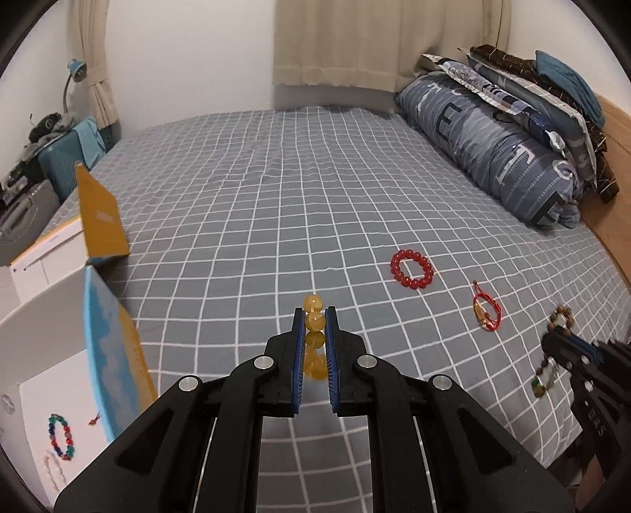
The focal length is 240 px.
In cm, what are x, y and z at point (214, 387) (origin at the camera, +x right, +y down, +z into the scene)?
(-3.2, 4.1, 6.5)

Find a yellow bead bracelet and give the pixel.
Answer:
(314, 322)

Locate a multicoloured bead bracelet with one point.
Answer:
(60,436)

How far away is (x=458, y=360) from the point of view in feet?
0.804

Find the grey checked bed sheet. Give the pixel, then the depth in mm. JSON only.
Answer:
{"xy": [276, 197], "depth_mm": 509}

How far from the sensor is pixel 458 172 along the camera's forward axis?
702 mm

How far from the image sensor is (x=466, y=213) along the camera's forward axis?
19.49 inches

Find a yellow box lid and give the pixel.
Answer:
(101,217)

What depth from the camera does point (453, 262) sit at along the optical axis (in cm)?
36.8

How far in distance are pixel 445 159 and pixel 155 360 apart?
1015mm

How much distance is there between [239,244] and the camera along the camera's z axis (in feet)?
1.284

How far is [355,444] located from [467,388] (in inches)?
5.89

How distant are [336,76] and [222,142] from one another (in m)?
0.529

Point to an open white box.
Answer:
(40, 355)

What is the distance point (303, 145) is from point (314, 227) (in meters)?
0.462

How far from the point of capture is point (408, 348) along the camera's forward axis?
0.261m

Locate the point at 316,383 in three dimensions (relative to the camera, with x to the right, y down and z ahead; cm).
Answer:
(0.3, 13.2, 23.3)

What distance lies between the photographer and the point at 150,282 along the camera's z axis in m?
0.314

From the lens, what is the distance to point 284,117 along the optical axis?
35.47 inches

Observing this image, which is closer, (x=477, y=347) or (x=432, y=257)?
(x=477, y=347)

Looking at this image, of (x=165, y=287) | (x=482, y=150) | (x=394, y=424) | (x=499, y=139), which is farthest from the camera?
(x=482, y=150)

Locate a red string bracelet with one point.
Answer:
(487, 313)

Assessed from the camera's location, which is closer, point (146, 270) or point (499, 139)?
point (146, 270)
